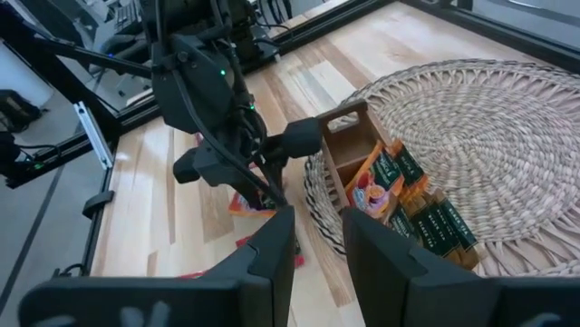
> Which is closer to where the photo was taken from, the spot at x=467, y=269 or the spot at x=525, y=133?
The spot at x=467, y=269
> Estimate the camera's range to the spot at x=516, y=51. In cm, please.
About 43.7 centimeters
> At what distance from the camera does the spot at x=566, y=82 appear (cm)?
About 36.6 centimeters
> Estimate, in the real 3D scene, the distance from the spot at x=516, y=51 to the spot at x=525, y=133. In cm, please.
About 17.9 centimeters
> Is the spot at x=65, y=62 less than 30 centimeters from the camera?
No
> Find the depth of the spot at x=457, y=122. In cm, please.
About 38.1 centimeters
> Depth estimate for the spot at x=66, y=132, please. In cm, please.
About 296.9 centimeters
